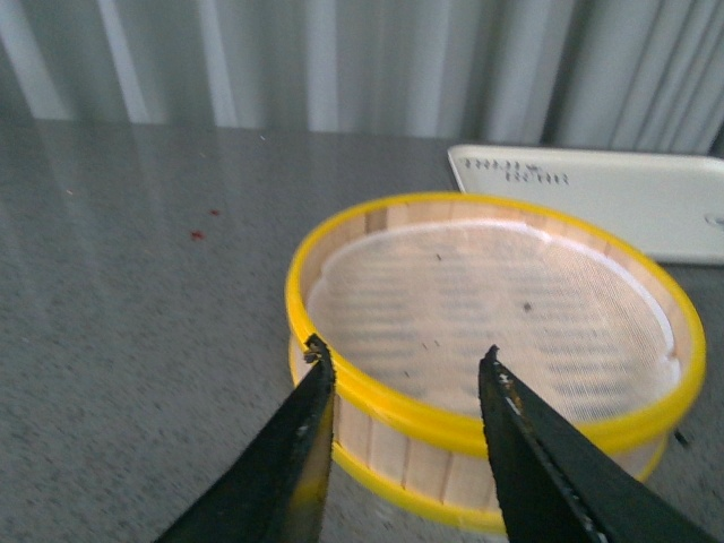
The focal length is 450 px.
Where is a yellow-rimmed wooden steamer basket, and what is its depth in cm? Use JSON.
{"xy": [411, 282], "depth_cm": 31.5}
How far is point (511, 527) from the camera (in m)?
0.08
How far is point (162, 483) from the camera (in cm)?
21.7
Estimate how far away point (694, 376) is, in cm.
19.5
